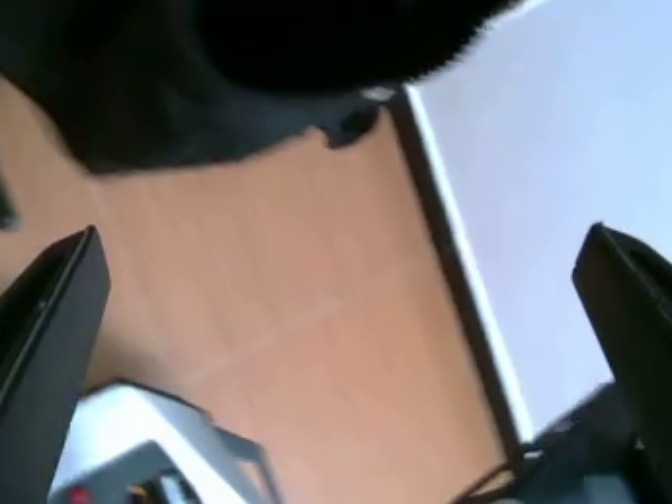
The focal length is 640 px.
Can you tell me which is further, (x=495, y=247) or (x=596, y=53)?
(x=495, y=247)

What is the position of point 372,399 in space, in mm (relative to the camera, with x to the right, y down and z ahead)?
(83, 353, 1525)

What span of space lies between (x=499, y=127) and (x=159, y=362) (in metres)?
0.924

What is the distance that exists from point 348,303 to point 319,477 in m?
0.403

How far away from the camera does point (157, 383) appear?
3.986 ft

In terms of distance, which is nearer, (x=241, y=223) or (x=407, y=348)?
(x=241, y=223)

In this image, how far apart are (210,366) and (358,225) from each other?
0.520m

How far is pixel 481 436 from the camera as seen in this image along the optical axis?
1729mm

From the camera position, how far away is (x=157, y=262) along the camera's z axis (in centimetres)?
124.9

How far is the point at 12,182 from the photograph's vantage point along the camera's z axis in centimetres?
110.5

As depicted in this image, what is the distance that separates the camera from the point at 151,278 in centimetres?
123.6

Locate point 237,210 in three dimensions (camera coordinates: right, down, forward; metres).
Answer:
(-0.216, -0.090, 1.378)

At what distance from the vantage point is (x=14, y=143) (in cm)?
111.9

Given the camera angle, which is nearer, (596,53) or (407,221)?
(596,53)

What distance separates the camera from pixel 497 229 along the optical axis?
1605 millimetres

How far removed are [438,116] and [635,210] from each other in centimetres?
52.1

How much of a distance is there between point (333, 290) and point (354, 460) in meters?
0.396

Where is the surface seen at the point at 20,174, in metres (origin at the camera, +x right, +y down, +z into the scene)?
(-0.566, -0.138, 1.115)

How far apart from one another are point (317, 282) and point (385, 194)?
32.4 centimetres

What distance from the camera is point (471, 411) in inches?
67.86

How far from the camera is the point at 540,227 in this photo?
1519 millimetres
